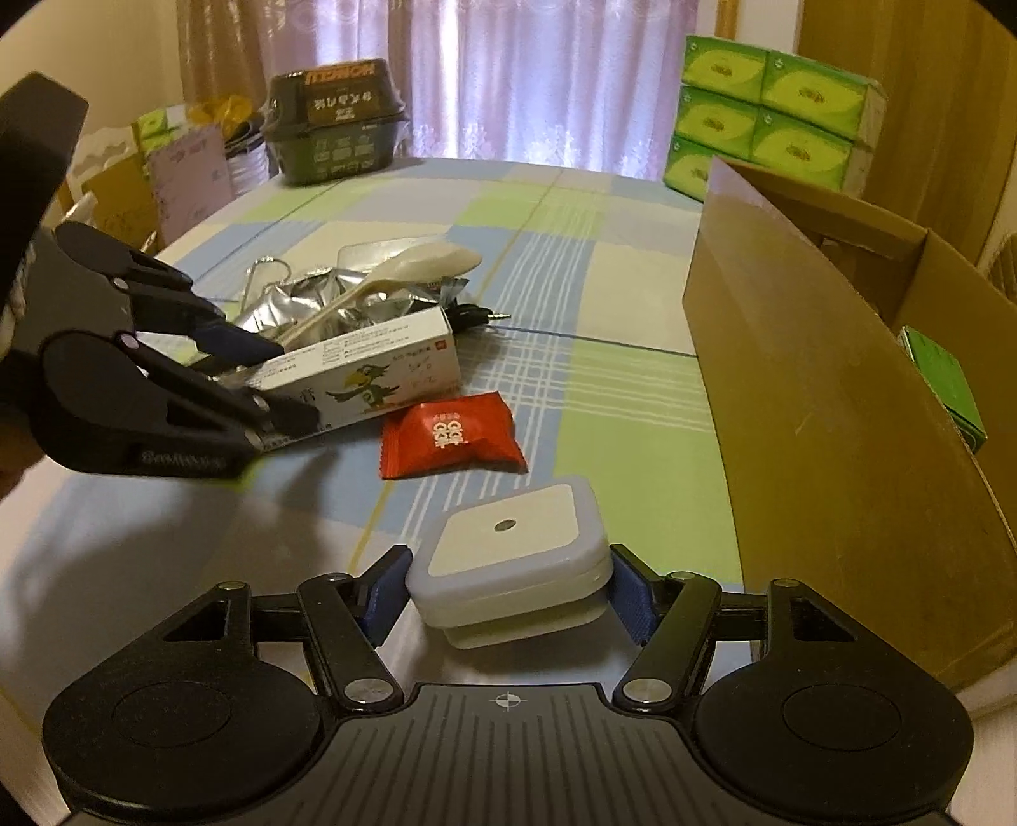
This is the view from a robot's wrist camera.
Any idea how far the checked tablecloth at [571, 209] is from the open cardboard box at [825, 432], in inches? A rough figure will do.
About 17 inches.

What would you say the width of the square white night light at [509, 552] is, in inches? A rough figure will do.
About 2 inches.

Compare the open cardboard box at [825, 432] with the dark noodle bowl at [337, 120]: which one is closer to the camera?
The open cardboard box.

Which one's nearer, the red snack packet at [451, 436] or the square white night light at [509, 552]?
The square white night light.

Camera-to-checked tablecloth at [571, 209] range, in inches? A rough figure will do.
About 19 inches.

